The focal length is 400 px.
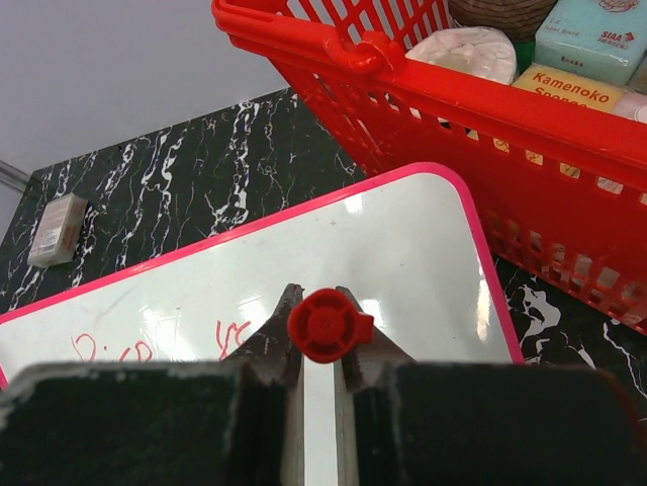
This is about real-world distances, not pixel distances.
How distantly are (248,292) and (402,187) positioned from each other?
0.109 meters

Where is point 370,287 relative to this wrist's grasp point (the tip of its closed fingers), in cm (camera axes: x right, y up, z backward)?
(2.6, -0.3, -7.3)

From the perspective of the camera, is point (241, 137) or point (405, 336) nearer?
point (405, 336)

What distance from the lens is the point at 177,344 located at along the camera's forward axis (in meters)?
0.256

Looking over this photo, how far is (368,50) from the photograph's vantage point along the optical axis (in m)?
0.163

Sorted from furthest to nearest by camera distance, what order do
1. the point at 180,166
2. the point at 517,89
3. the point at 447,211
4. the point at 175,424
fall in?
the point at 180,166 > the point at 447,211 > the point at 517,89 > the point at 175,424

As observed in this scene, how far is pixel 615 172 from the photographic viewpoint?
0.409ft

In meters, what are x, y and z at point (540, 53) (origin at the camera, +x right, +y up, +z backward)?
(0.161, 0.147, -0.296)

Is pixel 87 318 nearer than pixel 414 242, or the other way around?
pixel 414 242

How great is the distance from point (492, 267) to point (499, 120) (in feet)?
0.296

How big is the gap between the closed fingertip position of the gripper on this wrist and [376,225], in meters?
0.078

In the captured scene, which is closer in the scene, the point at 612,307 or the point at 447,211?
the point at 447,211

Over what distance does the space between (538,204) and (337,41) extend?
0.428 ft

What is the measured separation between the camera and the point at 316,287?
229mm

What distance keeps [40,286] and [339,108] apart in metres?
0.587

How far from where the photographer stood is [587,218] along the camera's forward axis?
0.607 feet

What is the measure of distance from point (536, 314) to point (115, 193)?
2.018 ft

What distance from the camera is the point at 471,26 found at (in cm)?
33.7

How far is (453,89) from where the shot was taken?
15.1cm

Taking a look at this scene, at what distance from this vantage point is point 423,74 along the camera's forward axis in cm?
16.0

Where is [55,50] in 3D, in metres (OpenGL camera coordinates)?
(-0.370, 0.267, -0.532)

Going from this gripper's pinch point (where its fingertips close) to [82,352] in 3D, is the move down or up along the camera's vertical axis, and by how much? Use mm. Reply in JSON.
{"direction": "down", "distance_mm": 54}

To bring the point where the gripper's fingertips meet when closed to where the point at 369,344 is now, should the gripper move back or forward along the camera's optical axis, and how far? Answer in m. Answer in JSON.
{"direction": "back", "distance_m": 0.060}

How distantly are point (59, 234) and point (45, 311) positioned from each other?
390mm

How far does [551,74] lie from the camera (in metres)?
0.283

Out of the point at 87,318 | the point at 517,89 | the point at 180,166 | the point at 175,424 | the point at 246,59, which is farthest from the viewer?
the point at 180,166

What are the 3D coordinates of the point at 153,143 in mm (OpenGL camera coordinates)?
(-288, 172, -650)
